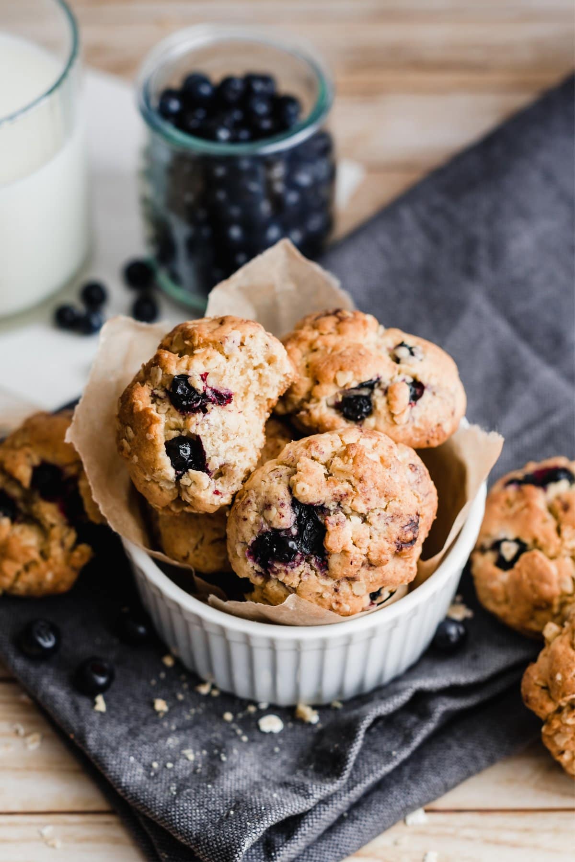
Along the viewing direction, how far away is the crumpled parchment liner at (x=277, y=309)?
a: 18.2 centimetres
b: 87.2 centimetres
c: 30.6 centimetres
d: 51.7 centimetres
d: 51.7 centimetres
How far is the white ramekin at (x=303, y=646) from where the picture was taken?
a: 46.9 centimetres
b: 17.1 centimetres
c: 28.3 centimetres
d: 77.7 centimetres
a: 46.9 centimetres
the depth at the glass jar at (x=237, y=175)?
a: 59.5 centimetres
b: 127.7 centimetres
a: 59.5 centimetres
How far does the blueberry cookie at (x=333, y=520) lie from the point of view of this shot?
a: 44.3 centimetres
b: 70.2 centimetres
a: 44.3 centimetres
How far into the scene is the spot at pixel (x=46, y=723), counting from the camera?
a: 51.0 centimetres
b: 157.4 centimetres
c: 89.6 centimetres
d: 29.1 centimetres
a: 51.0 centimetres
